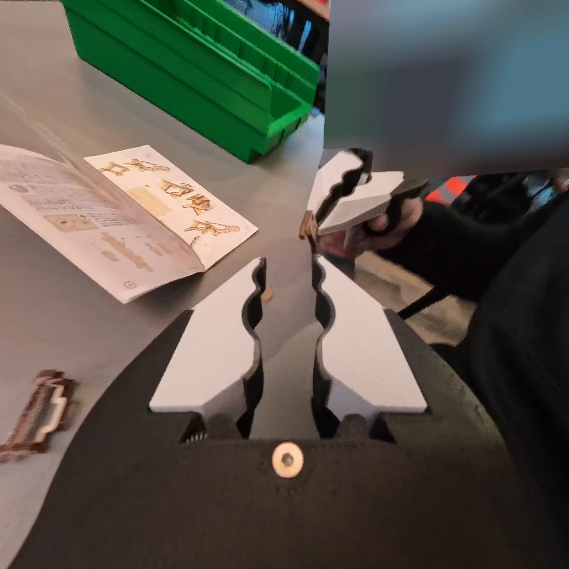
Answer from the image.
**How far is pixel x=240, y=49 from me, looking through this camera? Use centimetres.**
The camera is 43.1 cm from pixel x=240, y=49.

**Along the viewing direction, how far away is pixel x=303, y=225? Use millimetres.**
Pixel x=303, y=225 sits about 143 mm away.

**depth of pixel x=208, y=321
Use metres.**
Somewhere near 0.089 m.

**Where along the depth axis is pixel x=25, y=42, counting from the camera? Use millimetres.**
Looks like 319 mm.

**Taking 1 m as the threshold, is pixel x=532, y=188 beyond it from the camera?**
yes

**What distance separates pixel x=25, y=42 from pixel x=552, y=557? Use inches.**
Looks like 25.9 in.

